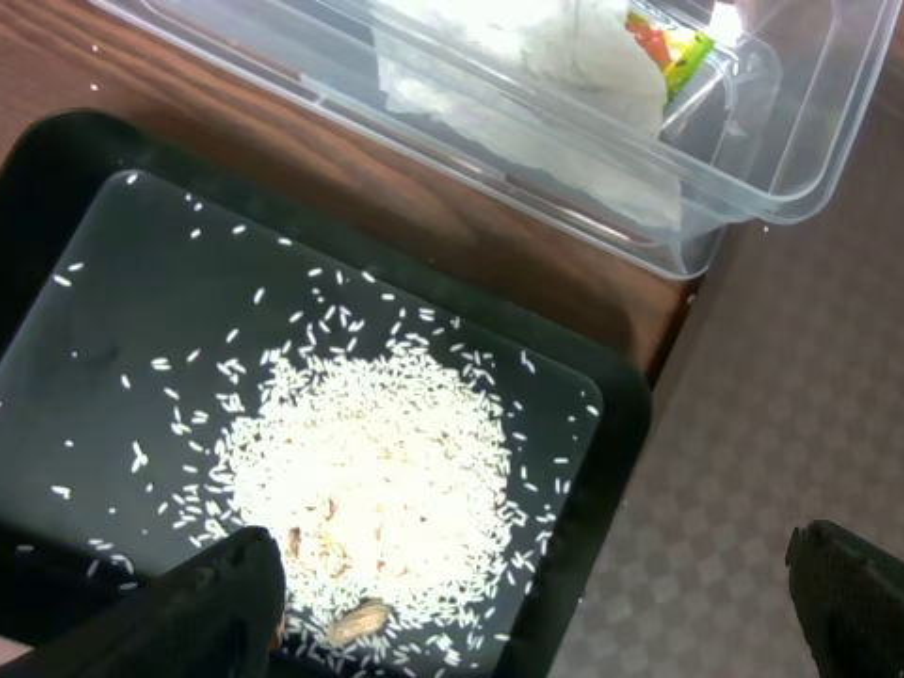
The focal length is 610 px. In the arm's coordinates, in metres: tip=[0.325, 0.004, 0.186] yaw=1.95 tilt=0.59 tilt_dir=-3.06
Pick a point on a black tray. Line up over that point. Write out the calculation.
Black tray: pixel (38, 245)
Spot straight below the gripper: (446, 455)
Gap right in the image ≈ -0.172 m
Gap up in the image ≈ 0.088 m
Image right, in the arm's axes = (cos(yaw), sin(yaw)) = (cos(1.95), sin(1.95)) = (-0.370, 0.929)
Image up, in the arm's axes = (-sin(yaw), cos(yaw)) = (-0.929, -0.370)
Move = gap right × image right + gap up × image up = -0.172 × (-0.370, 0.929) + 0.088 × (-0.929, -0.370) = (-0.018, -0.192) m
Goal = tip + move = (0.325, 0.004) + (-0.018, -0.192) = (0.307, -0.188) m
Distance to move = √((-0.018)² + (-0.192)²) = 0.193 m
Lined up before moving (within 0.02 m)? 0.193 ≥ 0.02, so no
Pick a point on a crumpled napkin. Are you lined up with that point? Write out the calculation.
Crumpled napkin: pixel (528, 55)
Spot straight below the gripper: (446, 455)
Gap right in the image ≈ 0.029 m
Gap up in the image ≈ 0.176 m
Image right, in the arm's axes = (cos(yaw), sin(yaw)) = (cos(1.95), sin(1.95)) = (-0.370, 0.929)
Image up, in the arm's axes = (-sin(yaw), cos(yaw)) = (-0.929, -0.370)
Move = gap right × image right + gap up × image up = 0.029 × (-0.370, 0.929) + 0.176 × (-0.929, -0.370) = (-0.174, -0.038) m
Goal = tip + move = (0.325, 0.004) + (-0.174, -0.038) = (0.151, -0.034) m
Distance to move = √((-0.174)² + (-0.038)²) = 0.178 m
Lined up (within 0.02 m)? 0.178 ≥ 0.02, so no
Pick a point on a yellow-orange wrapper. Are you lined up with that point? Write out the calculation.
Yellow-orange wrapper: pixel (667, 46)
Spot straight below the gripper: (446, 455)
Gap right in the image ≈ 0.100 m
Gap up in the image ≈ 0.198 m
Image right, in the arm's axes = (cos(yaw), sin(yaw)) = (cos(1.95), sin(1.95)) = (-0.370, 0.929)
Image up, in the arm's axes = (-sin(yaw), cos(yaw)) = (-0.929, -0.370)
Move = gap right × image right + gap up × image up = 0.100 × (-0.370, 0.929) + 0.198 × (-0.929, -0.370) = (-0.221, 0.020) m
Goal = tip + move = (0.325, 0.004) + (-0.221, 0.020) = (0.104, 0.024) m
Distance to move = √((-0.221)² + 0.020²) = 0.222 m
Lined up (within 0.02 m)? 0.222 ≥ 0.02, so no
